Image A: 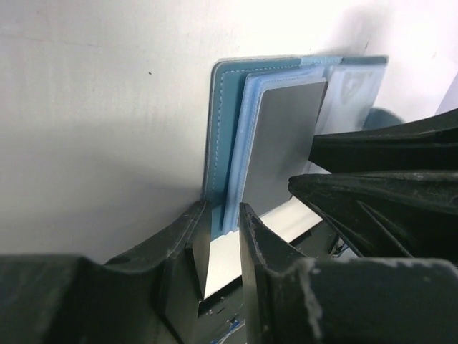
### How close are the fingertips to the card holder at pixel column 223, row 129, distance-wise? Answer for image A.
0.042 metres

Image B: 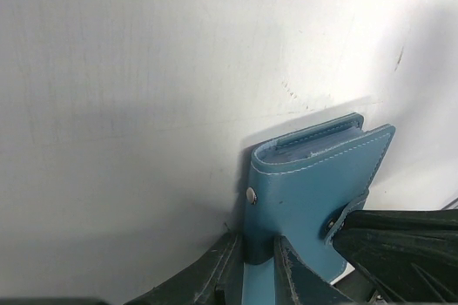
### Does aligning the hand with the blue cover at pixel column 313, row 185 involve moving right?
yes

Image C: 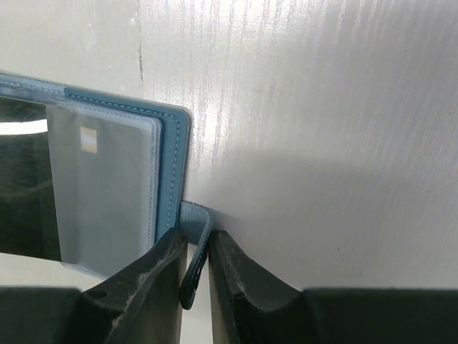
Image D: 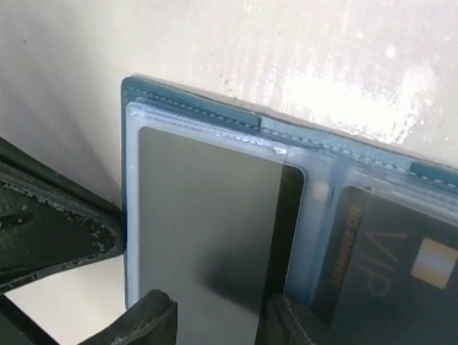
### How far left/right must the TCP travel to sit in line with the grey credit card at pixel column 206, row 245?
0.005 metres left

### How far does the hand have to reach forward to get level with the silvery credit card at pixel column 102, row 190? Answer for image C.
0.017 metres

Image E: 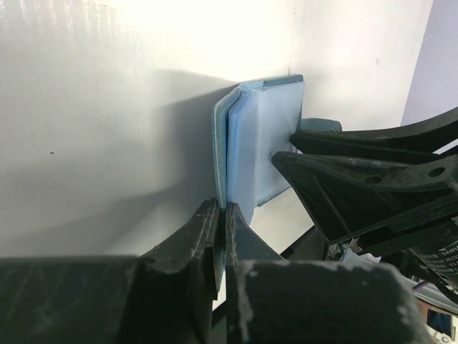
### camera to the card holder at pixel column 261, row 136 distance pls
0.208 metres

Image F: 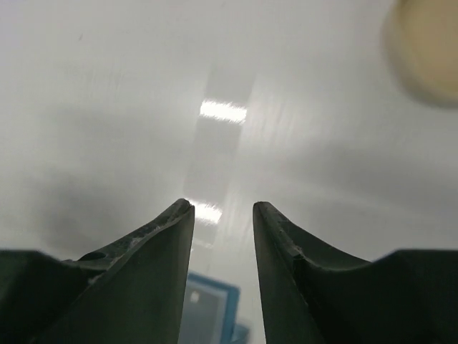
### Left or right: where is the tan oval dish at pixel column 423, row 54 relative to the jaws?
right

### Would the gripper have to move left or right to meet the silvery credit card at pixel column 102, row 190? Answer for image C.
left

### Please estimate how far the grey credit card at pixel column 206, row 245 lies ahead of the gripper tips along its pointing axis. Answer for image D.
0.019 metres

